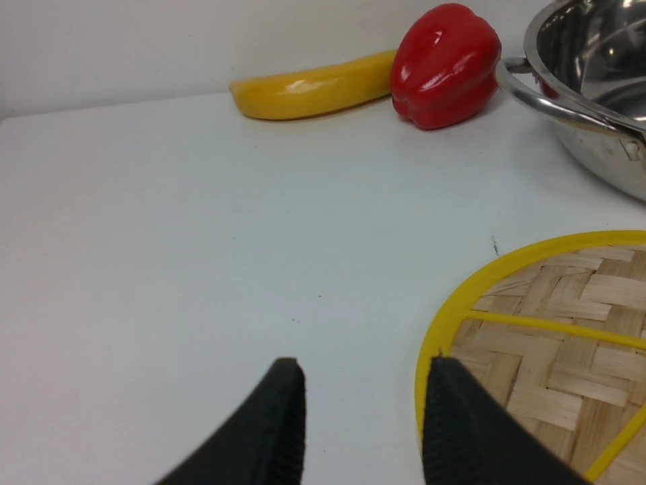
Prompt: Please determine whether the point at column 138, row 20 is closer to the camera than the point at column 592, row 323.
Response: no

Prompt: Work out how far the point at column 592, row 323 is from the point at column 489, row 167.
Response: approximately 6.6 in

Prompt: Tell me how far it is between the point at column 498, row 360 and the point at column 478, row 74.
Response: approximately 9.8 in

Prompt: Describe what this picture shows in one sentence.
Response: Two black gripper fingers reach over a white surface with a yellow banana-like item, a red bell pepper, a shiny metal bowl or pot with a handle, and a woven tan item with a yellow rim.

Prompt: Quick one: depth of the point at column 489, row 167?
Response: approximately 16.9 in

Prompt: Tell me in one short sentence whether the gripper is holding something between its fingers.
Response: No, there is nothing between the gripper's fingers.

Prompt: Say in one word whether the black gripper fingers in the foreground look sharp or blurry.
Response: Blurry

